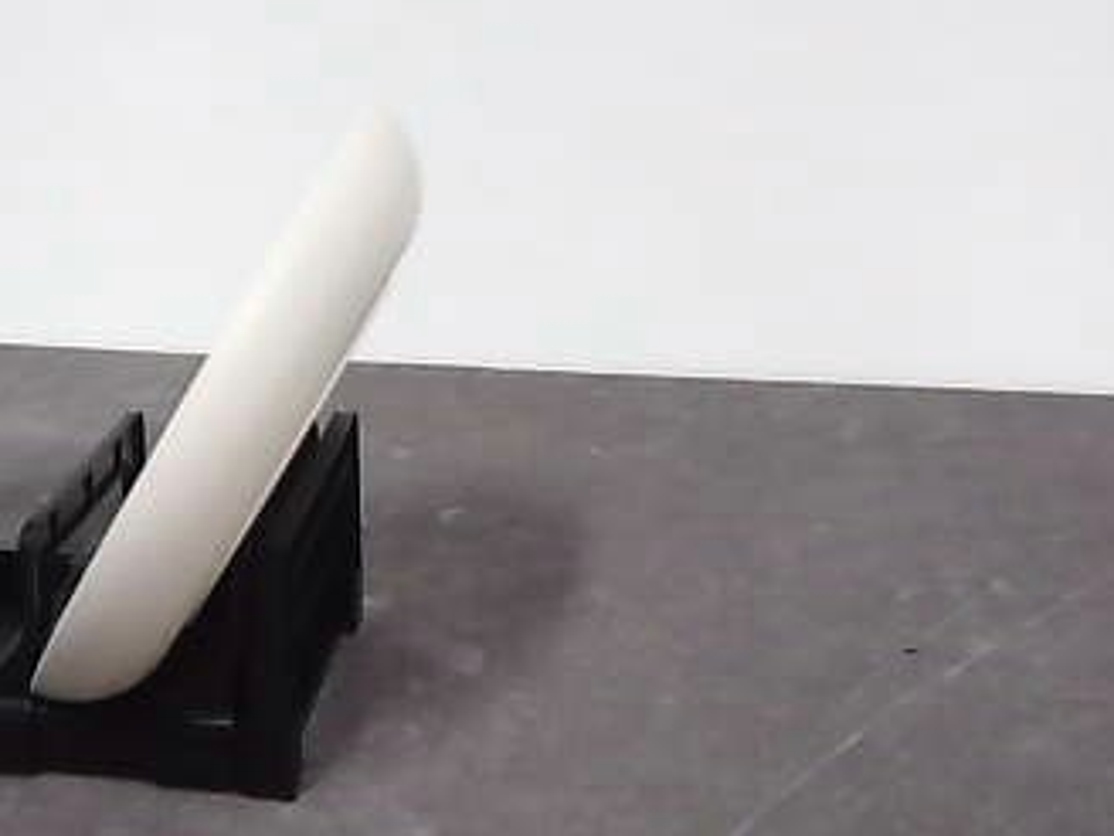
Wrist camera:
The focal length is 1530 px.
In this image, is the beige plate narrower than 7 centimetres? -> yep
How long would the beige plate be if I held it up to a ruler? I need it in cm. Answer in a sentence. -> From one end to the other, the beige plate is roughly 17.3 centimetres.
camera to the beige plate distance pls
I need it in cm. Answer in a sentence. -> Looking through the camera, the beige plate is about 37.5 centimetres away.
